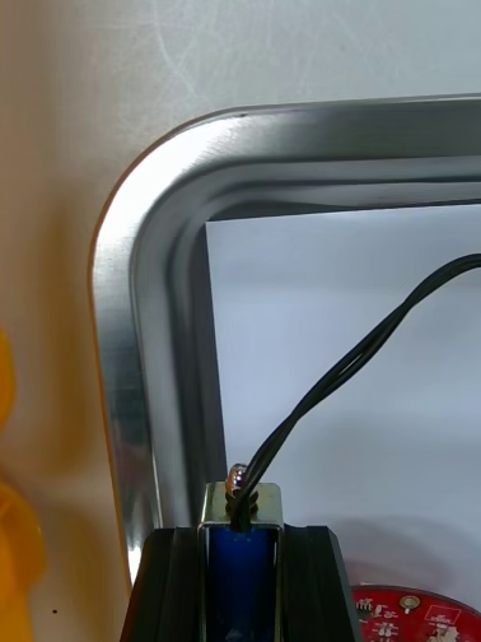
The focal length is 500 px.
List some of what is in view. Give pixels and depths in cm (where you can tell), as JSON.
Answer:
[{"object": "black cable", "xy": [376, 342]}, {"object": "metal tray", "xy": [141, 294], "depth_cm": 12.1}]

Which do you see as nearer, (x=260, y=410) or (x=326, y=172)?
(x=326, y=172)

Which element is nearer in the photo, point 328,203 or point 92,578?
point 328,203

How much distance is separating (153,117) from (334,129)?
5.5 cm

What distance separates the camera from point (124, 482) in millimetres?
130

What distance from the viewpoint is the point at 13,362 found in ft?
0.511

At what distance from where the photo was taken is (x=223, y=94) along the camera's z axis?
0.132 meters

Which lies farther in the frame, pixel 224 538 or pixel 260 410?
pixel 260 410

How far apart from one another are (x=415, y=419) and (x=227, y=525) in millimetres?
80

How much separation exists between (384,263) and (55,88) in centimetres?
10.2

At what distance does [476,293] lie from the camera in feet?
0.462

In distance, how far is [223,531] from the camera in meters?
0.096

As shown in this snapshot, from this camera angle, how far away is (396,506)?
16.1 centimetres

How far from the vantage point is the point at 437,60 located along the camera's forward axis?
0.127 m

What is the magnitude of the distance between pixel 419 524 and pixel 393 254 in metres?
0.089

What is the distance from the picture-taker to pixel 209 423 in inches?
6.00

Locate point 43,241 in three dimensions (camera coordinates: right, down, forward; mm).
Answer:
(-57, -23, 145)

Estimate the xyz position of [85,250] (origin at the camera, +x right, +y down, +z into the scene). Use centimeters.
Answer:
(-4.5, -2.1, 14.5)
